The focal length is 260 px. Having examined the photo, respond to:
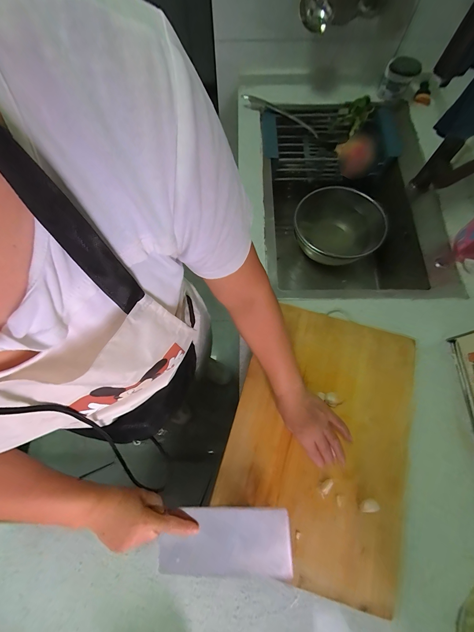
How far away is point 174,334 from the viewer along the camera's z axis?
0.936ft

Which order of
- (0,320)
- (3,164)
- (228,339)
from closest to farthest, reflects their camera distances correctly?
1. (3,164)
2. (0,320)
3. (228,339)

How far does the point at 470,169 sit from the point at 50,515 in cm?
97.9

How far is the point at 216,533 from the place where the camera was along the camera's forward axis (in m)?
0.397

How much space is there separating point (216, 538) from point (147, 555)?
149mm

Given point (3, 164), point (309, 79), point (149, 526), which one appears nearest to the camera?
point (3, 164)

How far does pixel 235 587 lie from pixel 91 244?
1.838 feet

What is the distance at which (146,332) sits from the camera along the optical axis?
244 mm

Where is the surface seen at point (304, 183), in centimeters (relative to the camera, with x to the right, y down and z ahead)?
(21.9, -42.9, 84.2)

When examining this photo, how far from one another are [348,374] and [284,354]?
0.189m

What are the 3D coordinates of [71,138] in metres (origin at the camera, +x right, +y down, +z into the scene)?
(-0.086, -0.093, 0.136)

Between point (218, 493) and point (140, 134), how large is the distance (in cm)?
49.8

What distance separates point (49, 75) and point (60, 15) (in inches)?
0.91

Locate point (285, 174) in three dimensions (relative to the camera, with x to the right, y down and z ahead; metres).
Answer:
(0.153, -0.448, 0.825)

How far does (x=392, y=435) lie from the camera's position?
476 millimetres

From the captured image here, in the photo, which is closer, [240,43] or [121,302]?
[121,302]

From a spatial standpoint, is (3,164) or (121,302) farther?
(121,302)

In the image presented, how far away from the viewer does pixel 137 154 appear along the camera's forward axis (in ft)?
0.500

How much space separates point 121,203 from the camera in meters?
0.166

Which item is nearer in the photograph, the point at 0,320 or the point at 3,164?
the point at 3,164

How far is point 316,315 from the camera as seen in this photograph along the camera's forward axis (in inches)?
22.09

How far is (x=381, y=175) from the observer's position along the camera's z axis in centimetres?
74.0

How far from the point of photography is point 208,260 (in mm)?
247
